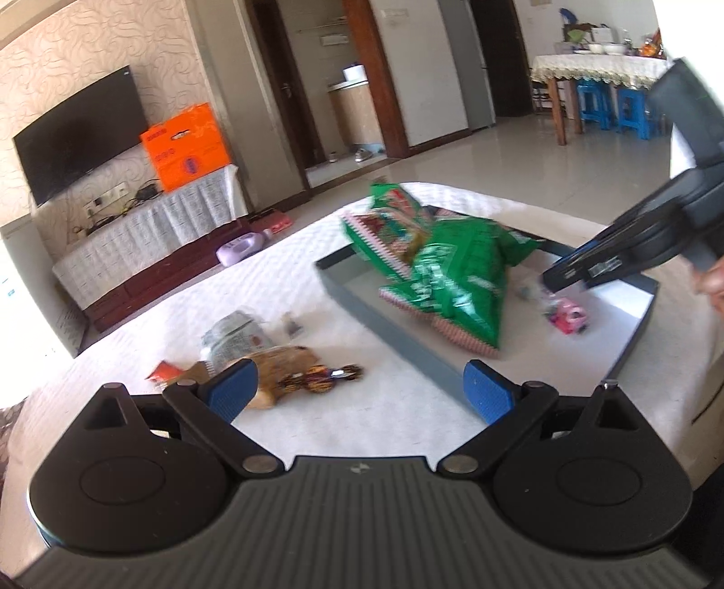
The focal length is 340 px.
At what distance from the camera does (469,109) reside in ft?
11.056

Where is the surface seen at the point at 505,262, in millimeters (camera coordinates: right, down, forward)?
(130, -19, 284)

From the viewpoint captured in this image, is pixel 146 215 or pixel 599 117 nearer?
pixel 146 215

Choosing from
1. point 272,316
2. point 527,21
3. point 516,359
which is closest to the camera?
point 516,359

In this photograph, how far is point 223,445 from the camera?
65 mm

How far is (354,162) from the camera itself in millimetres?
3511

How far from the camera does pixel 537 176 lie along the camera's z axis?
2.046 m

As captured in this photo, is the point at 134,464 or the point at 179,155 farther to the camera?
the point at 179,155

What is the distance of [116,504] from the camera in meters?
0.037

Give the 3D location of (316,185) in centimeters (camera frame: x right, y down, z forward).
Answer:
(-39.5, -87.2, 291.0)

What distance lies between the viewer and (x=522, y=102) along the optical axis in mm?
3865

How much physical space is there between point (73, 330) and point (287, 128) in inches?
84.17

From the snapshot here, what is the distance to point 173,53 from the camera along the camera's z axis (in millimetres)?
1707

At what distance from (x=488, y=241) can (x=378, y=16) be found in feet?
10.541

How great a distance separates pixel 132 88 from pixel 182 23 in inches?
24.39

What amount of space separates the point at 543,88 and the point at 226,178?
170.87 inches

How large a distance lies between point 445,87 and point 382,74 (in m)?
0.812

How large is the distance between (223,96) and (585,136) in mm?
3398

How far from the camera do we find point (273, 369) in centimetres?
28.3

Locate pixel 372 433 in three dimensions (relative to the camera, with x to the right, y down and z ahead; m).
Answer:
(0.009, 0.113, 0.237)

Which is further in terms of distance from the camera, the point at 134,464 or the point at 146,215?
the point at 146,215

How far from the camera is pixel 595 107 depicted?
288.8 centimetres

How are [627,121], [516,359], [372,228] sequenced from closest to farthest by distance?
[516,359], [372,228], [627,121]
